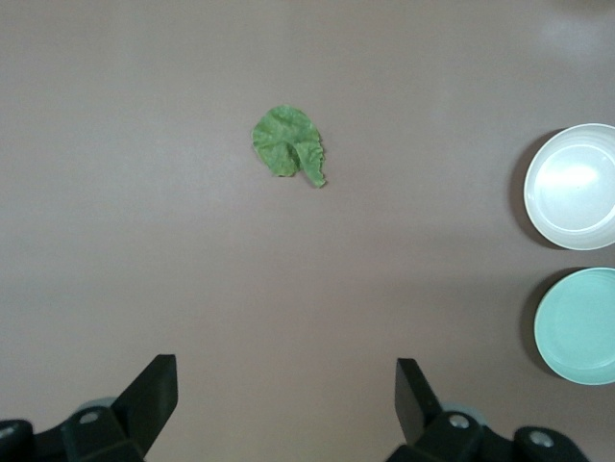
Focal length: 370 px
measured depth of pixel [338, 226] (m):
0.625
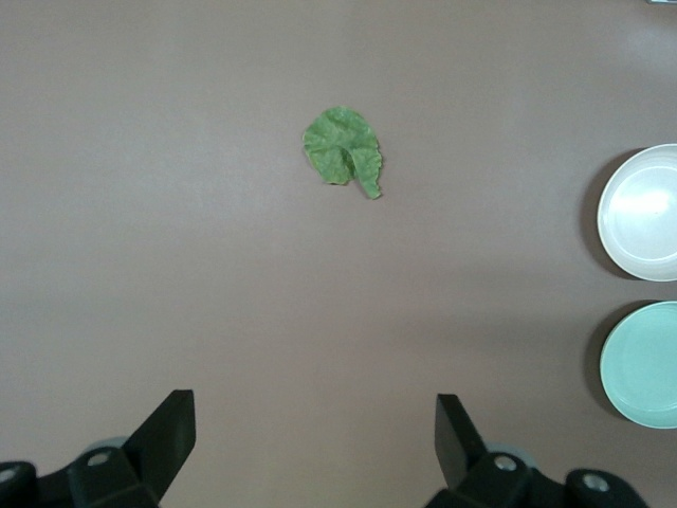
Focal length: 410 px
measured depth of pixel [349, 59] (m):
0.602
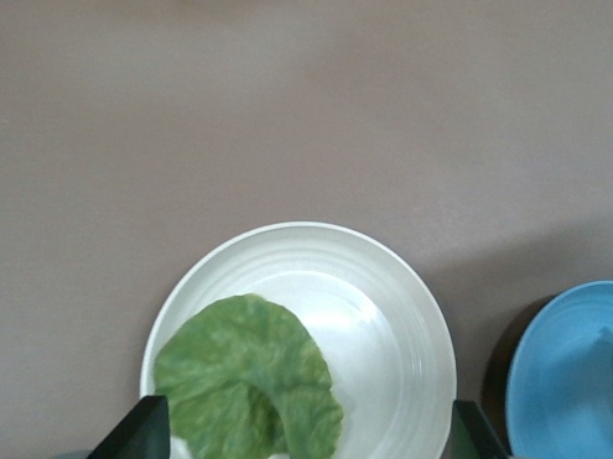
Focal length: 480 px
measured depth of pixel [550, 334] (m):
0.342
